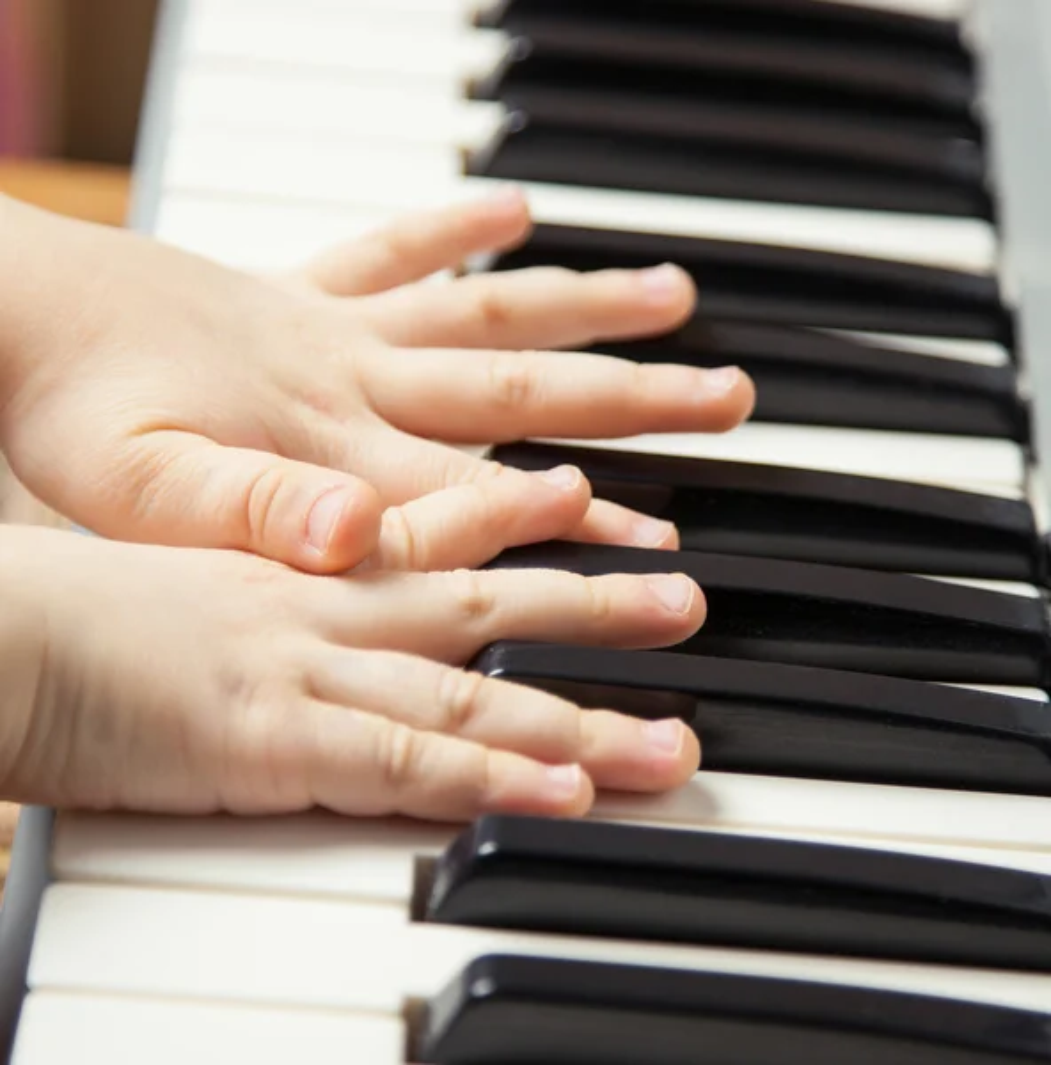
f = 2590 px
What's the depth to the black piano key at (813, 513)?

377 millimetres

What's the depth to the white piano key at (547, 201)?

427 millimetres

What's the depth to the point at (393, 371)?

390 millimetres

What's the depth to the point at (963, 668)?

361 millimetres

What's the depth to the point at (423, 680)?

341 millimetres

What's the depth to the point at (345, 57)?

443 millimetres

